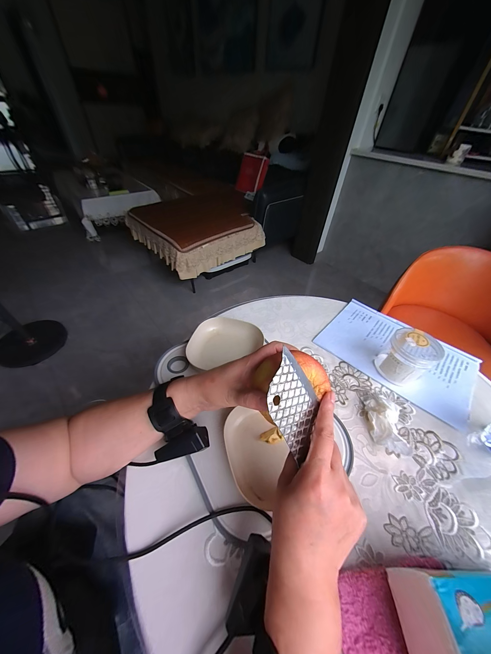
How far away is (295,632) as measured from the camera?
170 mm

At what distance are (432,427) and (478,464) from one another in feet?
0.22

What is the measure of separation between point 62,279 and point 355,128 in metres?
2.40

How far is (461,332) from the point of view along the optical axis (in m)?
0.88

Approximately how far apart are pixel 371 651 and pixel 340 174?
225.9 centimetres

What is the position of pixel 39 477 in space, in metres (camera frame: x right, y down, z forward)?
(-0.233, 0.170, 0.255)

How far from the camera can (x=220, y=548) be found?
10.71 inches

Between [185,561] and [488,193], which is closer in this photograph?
[185,561]

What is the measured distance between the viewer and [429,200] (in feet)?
4.65

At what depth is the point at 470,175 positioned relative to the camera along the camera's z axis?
4.068 feet

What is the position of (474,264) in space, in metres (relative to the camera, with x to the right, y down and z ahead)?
(0.849, -0.233, 0.836)

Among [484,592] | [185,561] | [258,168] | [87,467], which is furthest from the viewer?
[258,168]

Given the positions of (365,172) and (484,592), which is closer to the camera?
(484,592)

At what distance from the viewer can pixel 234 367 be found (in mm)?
293

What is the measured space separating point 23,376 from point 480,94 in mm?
2873

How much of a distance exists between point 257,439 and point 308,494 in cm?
15.4

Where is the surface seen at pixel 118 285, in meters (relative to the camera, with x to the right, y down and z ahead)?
(-0.915, -0.301, 1.629)

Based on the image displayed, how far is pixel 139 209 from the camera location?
1743 mm

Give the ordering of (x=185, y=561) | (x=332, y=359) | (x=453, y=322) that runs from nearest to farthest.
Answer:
(x=185, y=561) < (x=332, y=359) < (x=453, y=322)

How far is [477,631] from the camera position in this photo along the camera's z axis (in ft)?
0.59

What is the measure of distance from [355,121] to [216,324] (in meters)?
2.09

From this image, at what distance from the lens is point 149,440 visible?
0.31 m

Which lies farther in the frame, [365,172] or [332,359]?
[365,172]
